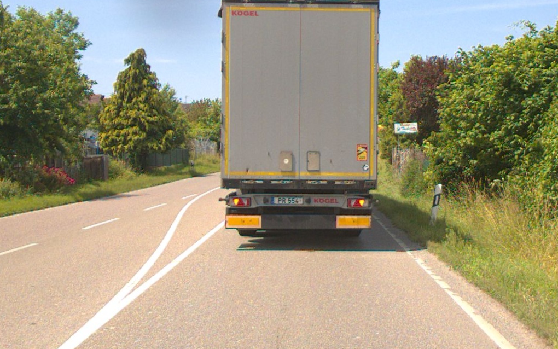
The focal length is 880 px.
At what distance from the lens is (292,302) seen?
9.28 meters

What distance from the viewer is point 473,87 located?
69.6ft

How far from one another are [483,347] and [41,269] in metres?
6.95

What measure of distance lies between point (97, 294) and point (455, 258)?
193 inches

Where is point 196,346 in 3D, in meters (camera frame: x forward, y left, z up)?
(7.29, 0.67, -1.34)

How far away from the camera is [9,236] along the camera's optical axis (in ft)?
57.0

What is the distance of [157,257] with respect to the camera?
13389 mm

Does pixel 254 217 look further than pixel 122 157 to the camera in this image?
No

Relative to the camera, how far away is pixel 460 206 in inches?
883

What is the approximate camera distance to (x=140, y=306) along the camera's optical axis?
9062mm

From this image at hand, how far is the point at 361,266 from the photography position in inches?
481

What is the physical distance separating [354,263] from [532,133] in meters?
9.07

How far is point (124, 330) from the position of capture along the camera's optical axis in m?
7.81

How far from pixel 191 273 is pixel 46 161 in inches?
1117

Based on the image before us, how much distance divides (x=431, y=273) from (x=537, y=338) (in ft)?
13.7

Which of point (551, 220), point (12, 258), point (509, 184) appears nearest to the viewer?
point (12, 258)

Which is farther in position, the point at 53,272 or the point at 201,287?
the point at 53,272

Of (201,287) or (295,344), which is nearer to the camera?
(295,344)

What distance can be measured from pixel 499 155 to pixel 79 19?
56.9 meters

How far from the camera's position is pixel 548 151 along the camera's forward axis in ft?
50.2

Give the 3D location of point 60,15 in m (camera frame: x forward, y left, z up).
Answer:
(70.98, 17.29, 12.03)

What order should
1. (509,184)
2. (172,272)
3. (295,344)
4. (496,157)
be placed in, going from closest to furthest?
(295,344) → (172,272) → (509,184) → (496,157)

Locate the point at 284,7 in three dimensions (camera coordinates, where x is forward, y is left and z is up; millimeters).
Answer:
(13980, -84, 2516)
